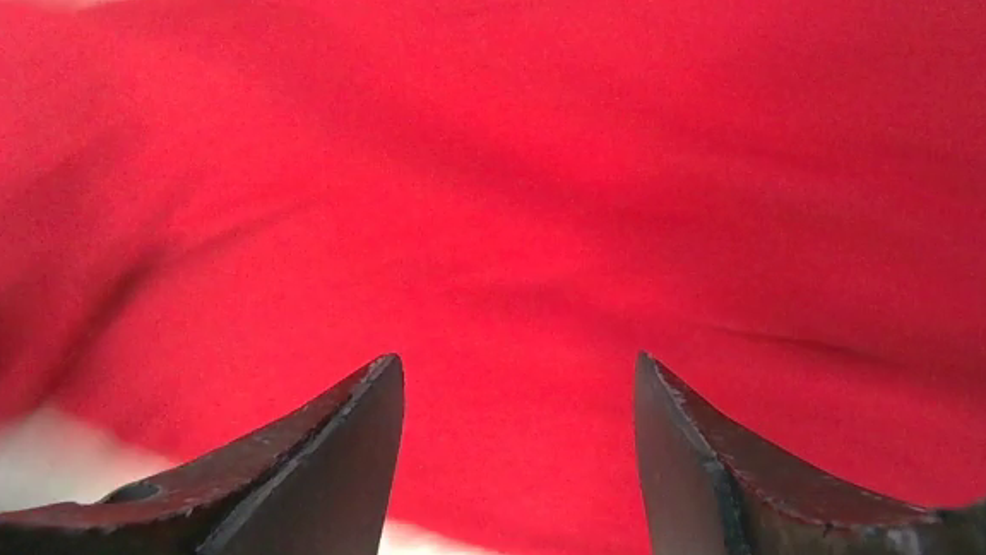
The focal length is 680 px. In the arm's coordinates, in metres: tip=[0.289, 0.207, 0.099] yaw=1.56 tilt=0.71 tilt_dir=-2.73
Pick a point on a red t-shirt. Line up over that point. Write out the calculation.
Red t-shirt: at (526, 137)
Going straight down, the gripper lands at: (613, 283)
Offset right in the image ~ -0.031 m
Offset up in the image ~ 0.049 m
Image right, in the arm's axes = (cos(yaw), sin(yaw)) = (cos(1.56), sin(1.56)) = (0.011, 1.000)
Image up, in the arm's axes = (-sin(yaw), cos(yaw)) = (-1.000, 0.011)
Move = offset right * image right + offset up * image up = -0.031 * (0.011, 1.000) + 0.049 * (-1.000, 0.011) = (-0.049, -0.030) m
Target = tip + move = (0.289, 0.207) + (-0.049, -0.030) = (0.240, 0.177) m
Length of the move = sqrt((-0.049)**2 + (-0.030)**2) = 0.057 m
Lined up before moving (within 0.02 m)? 0.057 >= 0.02, so no
